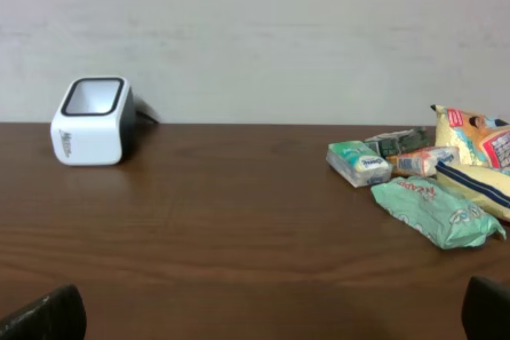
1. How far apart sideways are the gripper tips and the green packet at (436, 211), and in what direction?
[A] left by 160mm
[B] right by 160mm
[B] right by 160mm
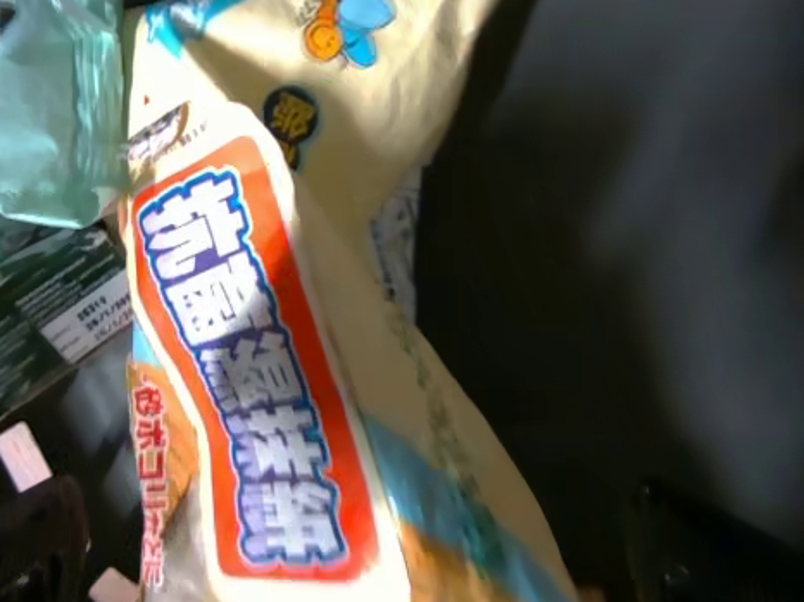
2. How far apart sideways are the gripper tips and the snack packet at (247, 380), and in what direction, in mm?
left by 20mm
